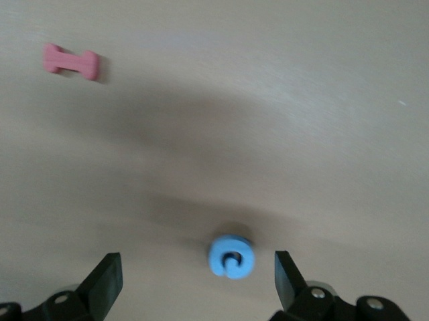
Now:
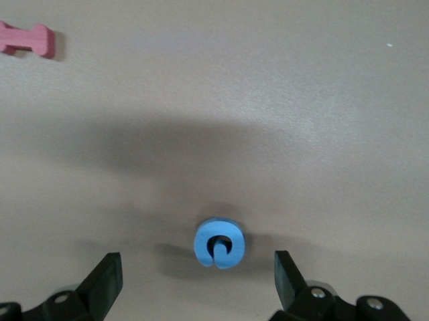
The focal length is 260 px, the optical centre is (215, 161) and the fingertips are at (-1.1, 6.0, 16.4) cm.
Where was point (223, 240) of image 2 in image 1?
[235, 256]
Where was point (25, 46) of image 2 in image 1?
[73, 69]
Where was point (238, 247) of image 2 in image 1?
[248, 261]
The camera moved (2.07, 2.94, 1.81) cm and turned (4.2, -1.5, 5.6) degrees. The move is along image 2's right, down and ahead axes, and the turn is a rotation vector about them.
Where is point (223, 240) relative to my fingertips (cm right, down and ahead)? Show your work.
In image 1: (235, 256)
Lens distortion: small
Corrected for the turn = (235, 256) rotated by (-4.2, 1.5, -5.6) degrees = (253, 276)
Parallax in y = 276 - 240 = 36 px
Pixels from centre = 276 - 161 = 115 px
Depth = (focal length * move down - pixels from centre * move ahead) / parallax = (260 * 2.94 - 115 * 1.81) / 36 = (764.4 - 208.15) / 36 = 556.25 / 36 = 15.5 cm
Right of the camera = (x - centre x) * depth / focal length = (223 - 215) * 15.5 / 260 = 0.5 cm
Down from the camera = (y - centre y) * depth / focal length = (240 - 161) * 15.5 / 260 = 4.7 cm
From the fingertips = (right, down, depth) - fingertips = (0.5, 4.7, 15.5) - (-1.1, 6.0, 16.4) = (1.6, -1.3, -0.9) cm
Between the fingers? maybe
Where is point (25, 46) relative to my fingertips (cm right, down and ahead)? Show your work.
In image 1: (73, 69)
Lens distortion: small
Corrected for the turn = (73, 69) rotated by (-4.2, 1.5, -5.6) degrees = (77, 104)
Parallax in y = 104 - 46 = 58 px
Pixels from centre = 104 - 161 = -57 px
Depth = (focal length * move down - pixels from centre * move ahead) / parallax = (260 * 2.94 - (-57) * 1.81) / 58 = (764.4 - (-103.17)) / 58 = 867.57 / 58 = 15.0 cm
Right of the camera: about -11.2 cm
Down from the camera: about -6.7 cm
From the fingertips = (right, down, depth) - fingertips = (-11.2, -6.7, 15.0) - (-1.1, 6.0, 16.4) = (-10.1, -12.7, -1.4) cm
Between the fingers? no
